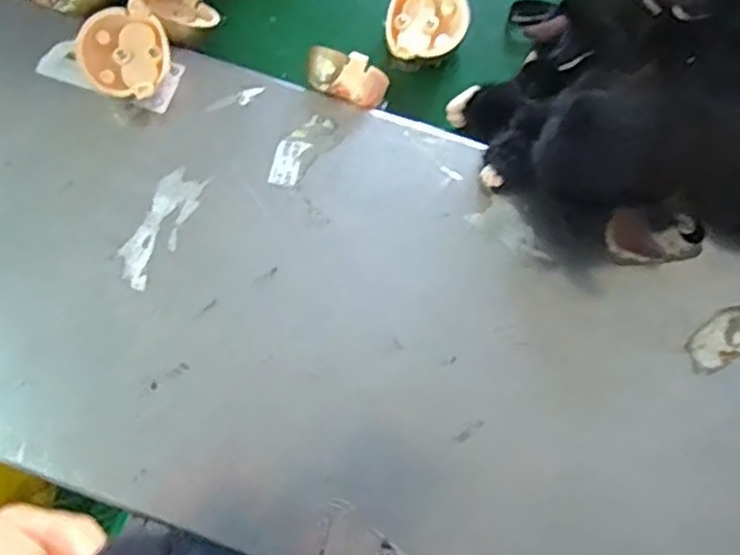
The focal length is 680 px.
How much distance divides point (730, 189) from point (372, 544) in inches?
9.72

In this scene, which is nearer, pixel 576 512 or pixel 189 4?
pixel 576 512

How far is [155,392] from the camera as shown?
0.343 m

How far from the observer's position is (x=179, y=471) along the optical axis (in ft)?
1.097

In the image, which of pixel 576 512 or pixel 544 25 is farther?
pixel 544 25

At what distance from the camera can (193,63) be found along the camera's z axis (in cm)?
38.9

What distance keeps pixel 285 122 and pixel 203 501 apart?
20.4 centimetres

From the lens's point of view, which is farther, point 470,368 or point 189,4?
point 189,4

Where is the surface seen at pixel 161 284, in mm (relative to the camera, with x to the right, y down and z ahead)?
(-109, 4, 356)

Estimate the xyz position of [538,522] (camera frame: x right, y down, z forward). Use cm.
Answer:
(8.1, 11.8, 32.9)

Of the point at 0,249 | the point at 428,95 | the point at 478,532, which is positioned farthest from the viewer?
the point at 428,95

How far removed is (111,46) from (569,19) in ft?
0.832

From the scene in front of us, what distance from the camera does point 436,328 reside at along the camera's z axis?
35.0 centimetres

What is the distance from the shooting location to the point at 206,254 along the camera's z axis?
36.0 cm

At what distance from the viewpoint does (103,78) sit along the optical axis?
368 millimetres

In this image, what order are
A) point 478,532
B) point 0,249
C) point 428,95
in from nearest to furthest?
point 478,532 → point 0,249 → point 428,95

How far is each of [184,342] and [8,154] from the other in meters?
0.148

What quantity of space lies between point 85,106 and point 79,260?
9.1 cm

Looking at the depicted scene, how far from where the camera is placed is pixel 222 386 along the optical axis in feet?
1.135

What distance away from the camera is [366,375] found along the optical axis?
1.141 feet

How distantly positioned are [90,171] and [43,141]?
0.034 m

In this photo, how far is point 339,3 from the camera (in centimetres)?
43.5

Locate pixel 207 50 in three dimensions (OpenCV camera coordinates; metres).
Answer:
(-0.096, -0.133, 0.402)
